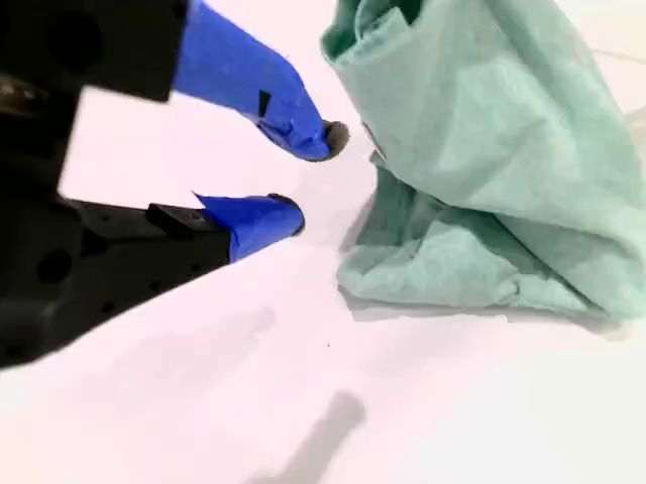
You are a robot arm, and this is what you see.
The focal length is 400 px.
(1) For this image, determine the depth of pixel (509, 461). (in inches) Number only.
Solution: 4.5
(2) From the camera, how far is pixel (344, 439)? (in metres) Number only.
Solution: 0.141
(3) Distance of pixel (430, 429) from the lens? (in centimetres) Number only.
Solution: 12.9
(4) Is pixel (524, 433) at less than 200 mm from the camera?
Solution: Yep.
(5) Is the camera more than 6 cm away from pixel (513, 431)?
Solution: Yep.
